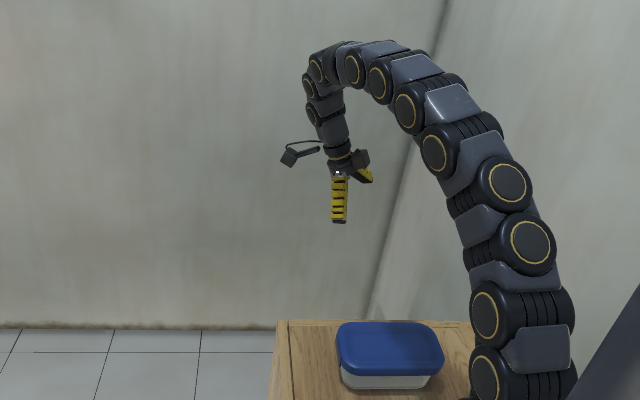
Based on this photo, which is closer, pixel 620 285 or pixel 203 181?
pixel 620 285

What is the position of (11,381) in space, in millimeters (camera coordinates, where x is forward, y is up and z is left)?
(1534, -560, 951)

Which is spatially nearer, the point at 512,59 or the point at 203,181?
the point at 512,59

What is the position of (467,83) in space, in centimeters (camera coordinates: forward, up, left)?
(113.7, 26.6, -33.7)

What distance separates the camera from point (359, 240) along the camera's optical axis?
5.457 feet

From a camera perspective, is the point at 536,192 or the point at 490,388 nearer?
the point at 490,388

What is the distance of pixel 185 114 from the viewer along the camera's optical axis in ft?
4.444

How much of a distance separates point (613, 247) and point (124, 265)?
1.397 metres

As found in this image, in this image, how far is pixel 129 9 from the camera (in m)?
1.195

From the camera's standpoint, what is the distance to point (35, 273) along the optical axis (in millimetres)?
1585

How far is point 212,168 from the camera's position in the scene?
1.453 meters

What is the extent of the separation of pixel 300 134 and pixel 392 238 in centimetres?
46.3

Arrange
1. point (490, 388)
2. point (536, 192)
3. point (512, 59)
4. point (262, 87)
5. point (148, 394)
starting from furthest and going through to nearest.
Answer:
point (148, 394) > point (262, 87) > point (512, 59) > point (536, 192) > point (490, 388)

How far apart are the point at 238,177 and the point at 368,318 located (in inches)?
29.32

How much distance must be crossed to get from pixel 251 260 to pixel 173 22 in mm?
783

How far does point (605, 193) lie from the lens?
696 mm

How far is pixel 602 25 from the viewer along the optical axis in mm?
719

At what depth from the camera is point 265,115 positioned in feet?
4.536

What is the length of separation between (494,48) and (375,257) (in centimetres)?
87.3

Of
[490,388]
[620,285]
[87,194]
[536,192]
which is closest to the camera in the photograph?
[490,388]

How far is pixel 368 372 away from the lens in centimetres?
75.6

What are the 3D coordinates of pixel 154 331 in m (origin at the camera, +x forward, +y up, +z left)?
(1.772, -0.469, 0.590)

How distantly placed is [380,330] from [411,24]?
829 mm
